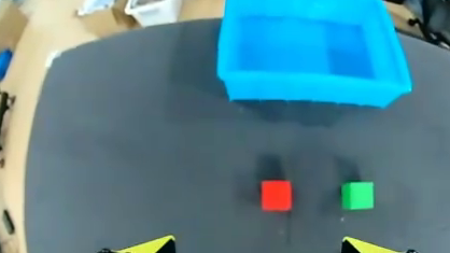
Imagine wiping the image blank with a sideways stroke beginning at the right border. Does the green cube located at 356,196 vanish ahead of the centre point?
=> yes
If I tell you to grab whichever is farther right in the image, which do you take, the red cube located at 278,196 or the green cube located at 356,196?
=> the green cube
